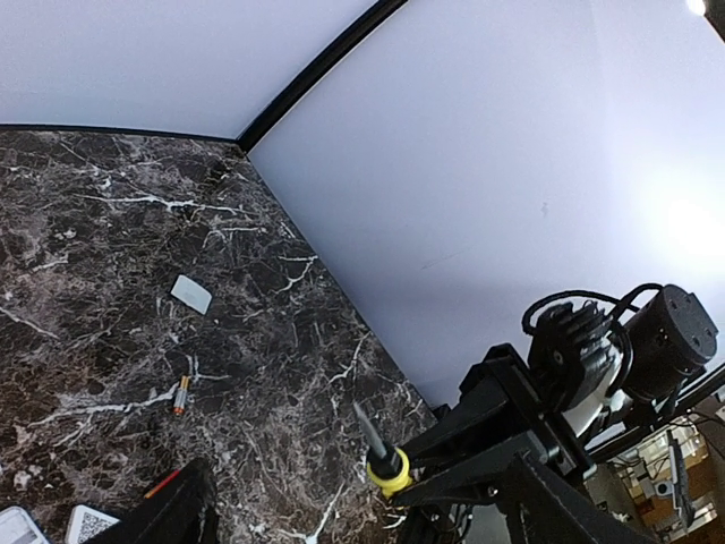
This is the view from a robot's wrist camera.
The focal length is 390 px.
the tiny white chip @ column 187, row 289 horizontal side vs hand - left
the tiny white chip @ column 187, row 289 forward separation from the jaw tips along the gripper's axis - 33 cm
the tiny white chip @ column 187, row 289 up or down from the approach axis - down
